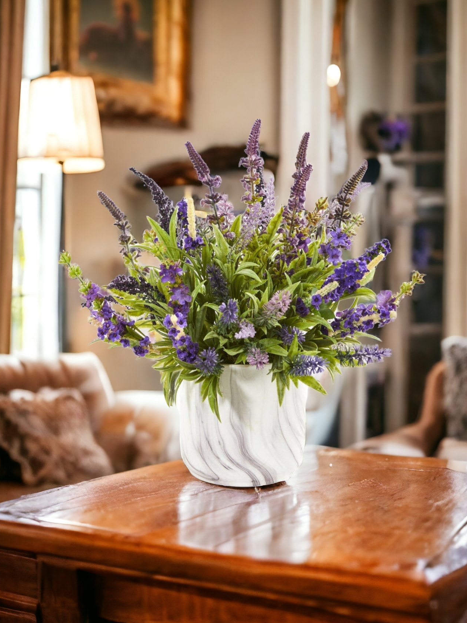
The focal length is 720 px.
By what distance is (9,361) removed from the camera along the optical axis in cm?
264

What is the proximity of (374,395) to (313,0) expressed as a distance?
2120 mm

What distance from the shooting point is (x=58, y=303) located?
356 centimetres

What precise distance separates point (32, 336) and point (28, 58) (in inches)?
52.4

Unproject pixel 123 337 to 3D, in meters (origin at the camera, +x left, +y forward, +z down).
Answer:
(0.19, 1.25, 0.04)

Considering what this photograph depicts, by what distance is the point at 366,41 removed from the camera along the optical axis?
3.85 metres

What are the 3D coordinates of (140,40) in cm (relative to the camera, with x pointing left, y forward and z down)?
(48, 370, -140)

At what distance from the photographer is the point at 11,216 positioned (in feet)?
10.1

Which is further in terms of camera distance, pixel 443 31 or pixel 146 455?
pixel 443 31

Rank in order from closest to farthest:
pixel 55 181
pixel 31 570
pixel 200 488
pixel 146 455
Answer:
pixel 31 570 → pixel 200 488 → pixel 146 455 → pixel 55 181

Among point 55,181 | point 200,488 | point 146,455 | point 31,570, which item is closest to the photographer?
point 31,570

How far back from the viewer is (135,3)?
144 inches

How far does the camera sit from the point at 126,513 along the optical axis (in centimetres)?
112

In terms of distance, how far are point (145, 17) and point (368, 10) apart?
1192mm

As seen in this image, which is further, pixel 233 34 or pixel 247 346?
pixel 233 34

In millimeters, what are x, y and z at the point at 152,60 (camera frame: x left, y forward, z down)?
(419, 3724, -1302)

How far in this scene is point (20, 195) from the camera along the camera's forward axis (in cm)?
346

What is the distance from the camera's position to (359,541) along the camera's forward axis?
0.95 meters

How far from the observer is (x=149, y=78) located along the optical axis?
3.71 m

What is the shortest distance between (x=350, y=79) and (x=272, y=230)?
2.81 metres

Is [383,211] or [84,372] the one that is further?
[383,211]

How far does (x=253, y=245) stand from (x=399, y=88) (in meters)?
3.02

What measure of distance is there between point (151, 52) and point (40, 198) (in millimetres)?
962
